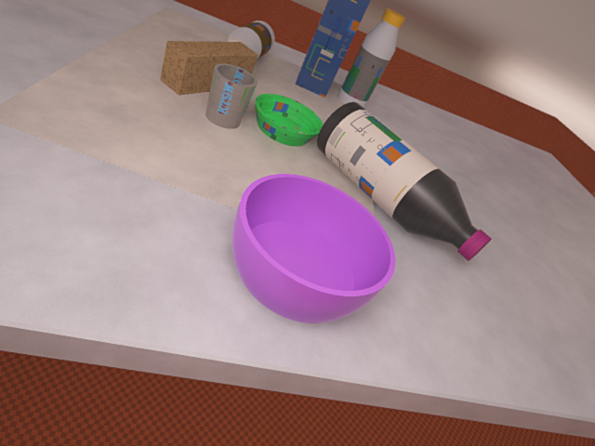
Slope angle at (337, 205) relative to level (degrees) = 86
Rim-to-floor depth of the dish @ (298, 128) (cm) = 2.0
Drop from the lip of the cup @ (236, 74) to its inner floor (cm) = 4.6
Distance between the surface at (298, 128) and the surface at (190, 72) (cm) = 14.0
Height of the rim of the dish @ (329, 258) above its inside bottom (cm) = 4.2
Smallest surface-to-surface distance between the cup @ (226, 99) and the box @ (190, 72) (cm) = 2.9
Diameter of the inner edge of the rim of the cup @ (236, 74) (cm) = 3.9
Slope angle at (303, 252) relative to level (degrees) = 0
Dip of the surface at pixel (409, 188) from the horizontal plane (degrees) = 64
